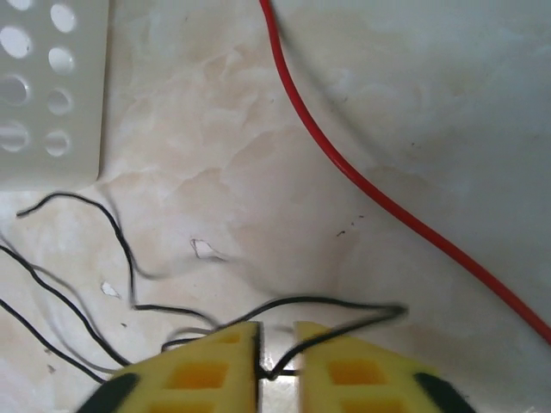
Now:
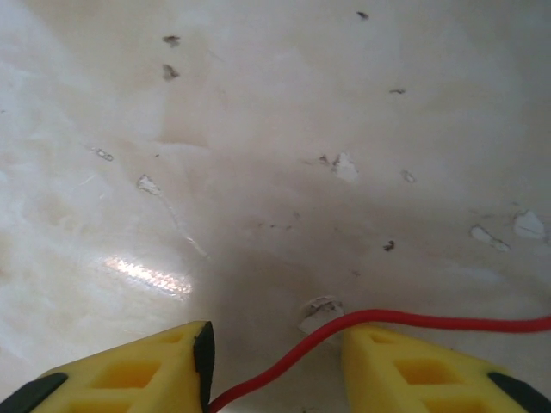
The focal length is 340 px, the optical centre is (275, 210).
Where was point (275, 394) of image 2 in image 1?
out of view
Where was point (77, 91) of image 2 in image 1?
[14, 385]
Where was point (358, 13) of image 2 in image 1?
[121, 325]
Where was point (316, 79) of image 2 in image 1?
[113, 365]
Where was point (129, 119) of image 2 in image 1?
[39, 398]
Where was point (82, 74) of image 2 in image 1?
[15, 375]
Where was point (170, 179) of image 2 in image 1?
out of view
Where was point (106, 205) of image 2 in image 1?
out of view
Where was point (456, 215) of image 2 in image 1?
out of view
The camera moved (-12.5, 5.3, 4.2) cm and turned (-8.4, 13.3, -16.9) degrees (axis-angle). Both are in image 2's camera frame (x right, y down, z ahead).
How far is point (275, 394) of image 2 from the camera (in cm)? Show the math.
Same point in image 1: out of view, so can't triangulate
Depth ≈ 9.7 cm
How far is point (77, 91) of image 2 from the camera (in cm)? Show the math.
Same point in image 1: (14, 385)
Lens distortion: small
With the camera's turn undone = (14, 385) rotated by (8.4, -13.3, 16.9) degrees = (-166, 252)
Disparity in x = -166 − 77 = -243 px
Pixels from centre = -166 − 275 = -441 px
Depth = (focal length × move right − pixels from centre × move ahead) / disparity = (340 × (-12.5) − (-441) × 4.2) / (-243) = (-4250 − (-1852.2)) / (-243) = -2397.8 / (-243) = 9.9 cm
